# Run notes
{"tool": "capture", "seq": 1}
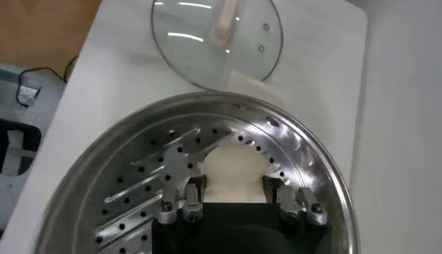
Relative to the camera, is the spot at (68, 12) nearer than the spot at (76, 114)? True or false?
false
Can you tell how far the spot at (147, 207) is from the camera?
roughly 25.8 centimetres
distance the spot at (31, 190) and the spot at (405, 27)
roughly 78.7 centimetres
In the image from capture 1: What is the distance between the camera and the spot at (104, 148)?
roughly 22.6 centimetres
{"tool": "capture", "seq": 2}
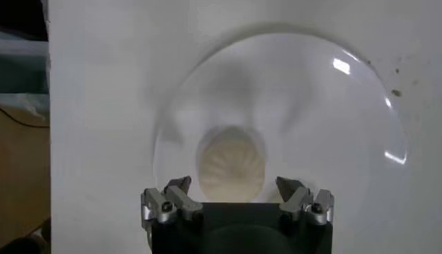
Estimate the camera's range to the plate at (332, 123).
roughly 29.6 centimetres
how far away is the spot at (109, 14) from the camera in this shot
roughly 26.9 centimetres
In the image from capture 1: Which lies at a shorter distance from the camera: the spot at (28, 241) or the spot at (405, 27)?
the spot at (28, 241)
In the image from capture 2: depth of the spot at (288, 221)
roughly 14.9 centimetres
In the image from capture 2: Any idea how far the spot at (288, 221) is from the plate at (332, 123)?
roughly 19.0 centimetres
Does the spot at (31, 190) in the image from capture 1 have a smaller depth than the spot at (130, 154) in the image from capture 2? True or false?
false
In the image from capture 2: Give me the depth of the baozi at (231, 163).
roughly 25.5 centimetres
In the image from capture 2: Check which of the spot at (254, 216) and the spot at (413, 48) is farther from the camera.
the spot at (413, 48)
